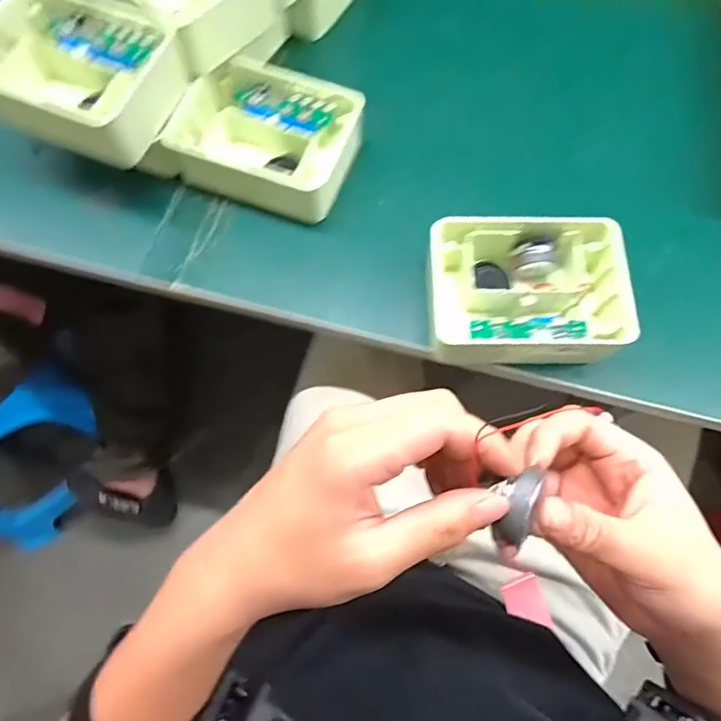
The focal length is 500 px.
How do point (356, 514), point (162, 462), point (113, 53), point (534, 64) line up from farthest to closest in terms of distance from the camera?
point (162, 462)
point (534, 64)
point (113, 53)
point (356, 514)

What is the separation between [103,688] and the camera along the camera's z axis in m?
0.233

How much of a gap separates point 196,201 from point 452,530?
0.370 meters

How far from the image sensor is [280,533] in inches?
8.05

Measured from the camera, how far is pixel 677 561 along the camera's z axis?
23.2 centimetres

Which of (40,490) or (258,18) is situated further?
(40,490)

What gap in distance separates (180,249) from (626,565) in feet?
1.302

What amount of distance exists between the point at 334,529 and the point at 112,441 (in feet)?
2.420

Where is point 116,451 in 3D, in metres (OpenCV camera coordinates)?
(-0.402, 0.150, 0.828)

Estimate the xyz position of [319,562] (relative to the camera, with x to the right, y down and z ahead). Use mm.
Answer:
(-16, 80, 199)

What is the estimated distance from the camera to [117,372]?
0.847 meters

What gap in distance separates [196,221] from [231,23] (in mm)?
173

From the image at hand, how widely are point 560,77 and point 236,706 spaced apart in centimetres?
66.7

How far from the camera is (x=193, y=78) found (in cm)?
42.3

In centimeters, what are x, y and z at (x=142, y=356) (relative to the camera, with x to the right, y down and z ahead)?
(-37.3, -0.6, 86.2)

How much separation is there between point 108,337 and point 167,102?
0.476 meters

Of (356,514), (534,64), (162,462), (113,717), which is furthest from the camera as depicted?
(162,462)

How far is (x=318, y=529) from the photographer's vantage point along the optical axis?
0.200m

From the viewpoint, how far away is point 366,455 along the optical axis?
0.197m

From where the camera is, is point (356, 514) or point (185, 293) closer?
point (356, 514)

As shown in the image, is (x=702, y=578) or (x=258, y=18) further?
(x=258, y=18)

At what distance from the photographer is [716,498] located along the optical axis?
1.108m

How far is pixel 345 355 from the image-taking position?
51.7 cm
